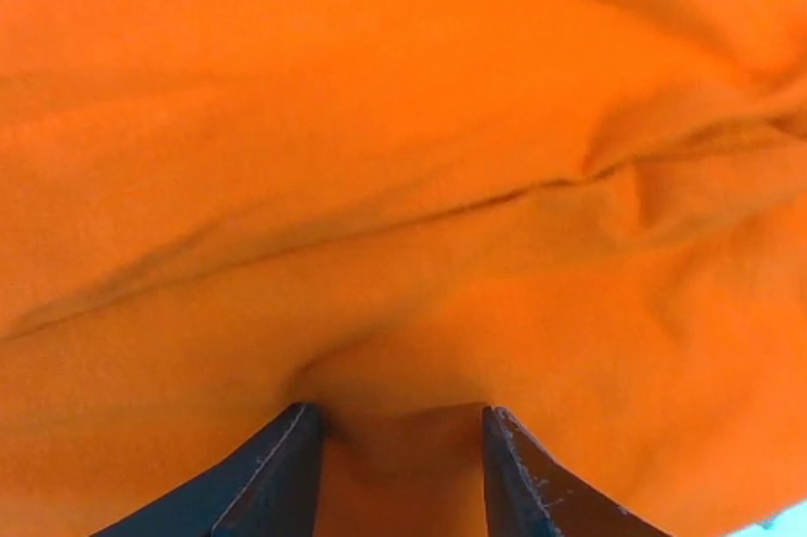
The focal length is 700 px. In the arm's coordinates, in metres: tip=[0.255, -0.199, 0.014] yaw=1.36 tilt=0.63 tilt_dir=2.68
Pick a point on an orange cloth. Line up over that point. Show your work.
Orange cloth: at (618, 157)
Spot straight below the gripper: (398, 417)
Gap right in the image ≈ 0.046 m
Gap up in the image ≈ 0.055 m
Image right, in the arm's axes = (cos(yaw), sin(yaw)) = (cos(1.36), sin(1.36)) = (0.209, 0.978)
Image up, in the arm's axes = (-sin(yaw), cos(yaw)) = (-0.978, 0.209)
Move = gap right × image right + gap up × image up = 0.046 × (0.209, 0.978) + 0.055 × (-0.978, 0.209) = (-0.044, 0.056) m
Goal = tip + move = (0.255, -0.199) + (-0.044, 0.056) = (0.211, -0.143) m
Distance to move = √((-0.044)² + 0.056²) = 0.071 m
Already lined up (within 0.02 m)? 0.071 ≥ 0.02, so no
